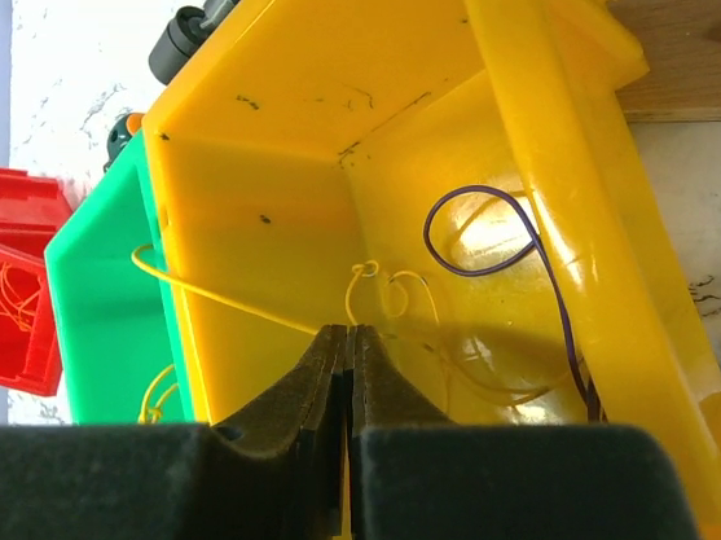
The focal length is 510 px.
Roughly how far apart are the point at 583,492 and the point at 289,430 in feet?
0.165

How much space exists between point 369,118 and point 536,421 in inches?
4.38

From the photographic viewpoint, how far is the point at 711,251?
132mm

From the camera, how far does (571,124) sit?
74 millimetres

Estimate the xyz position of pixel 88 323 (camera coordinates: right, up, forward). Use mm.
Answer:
(-125, -24, 235)

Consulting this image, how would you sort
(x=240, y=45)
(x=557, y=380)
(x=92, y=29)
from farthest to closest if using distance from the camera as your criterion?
(x=92, y=29) > (x=557, y=380) > (x=240, y=45)

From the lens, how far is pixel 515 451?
0.032 metres

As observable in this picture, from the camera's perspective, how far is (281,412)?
0.271 feet

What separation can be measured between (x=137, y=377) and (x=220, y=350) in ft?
0.391

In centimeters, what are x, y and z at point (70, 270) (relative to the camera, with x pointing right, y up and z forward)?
(-13.4, 0.0, 23.6)

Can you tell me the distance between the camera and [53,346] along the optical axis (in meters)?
0.385

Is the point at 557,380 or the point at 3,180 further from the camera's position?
the point at 3,180

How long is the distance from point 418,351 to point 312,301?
4.2cm

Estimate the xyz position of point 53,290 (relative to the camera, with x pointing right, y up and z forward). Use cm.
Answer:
(-14.1, -0.9, 23.4)

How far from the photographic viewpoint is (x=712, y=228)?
0.432 ft

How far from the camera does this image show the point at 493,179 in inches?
6.19

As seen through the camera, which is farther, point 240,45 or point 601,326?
point 240,45

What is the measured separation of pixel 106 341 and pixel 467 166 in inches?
7.19

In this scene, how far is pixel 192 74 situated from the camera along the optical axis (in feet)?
0.449

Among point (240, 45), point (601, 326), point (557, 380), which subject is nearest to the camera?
point (601, 326)

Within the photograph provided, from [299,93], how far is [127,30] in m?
0.297

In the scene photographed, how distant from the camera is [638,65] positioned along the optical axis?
12.8cm

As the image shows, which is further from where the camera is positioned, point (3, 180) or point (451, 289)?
point (3, 180)
